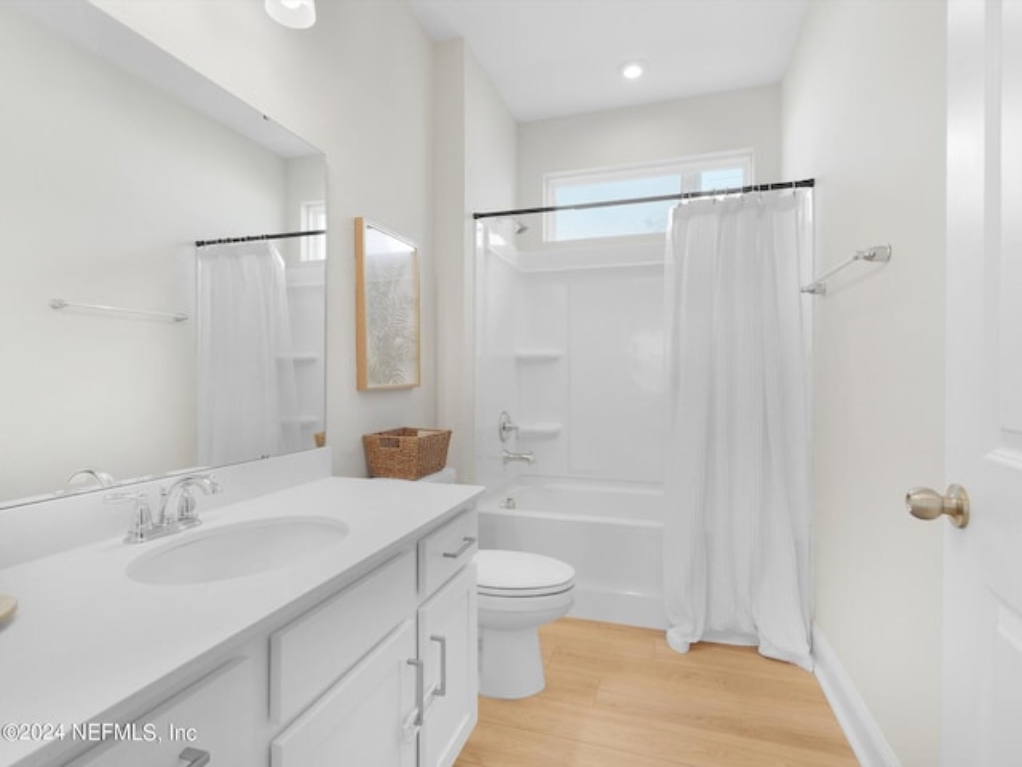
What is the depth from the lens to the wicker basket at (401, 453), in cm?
200.0
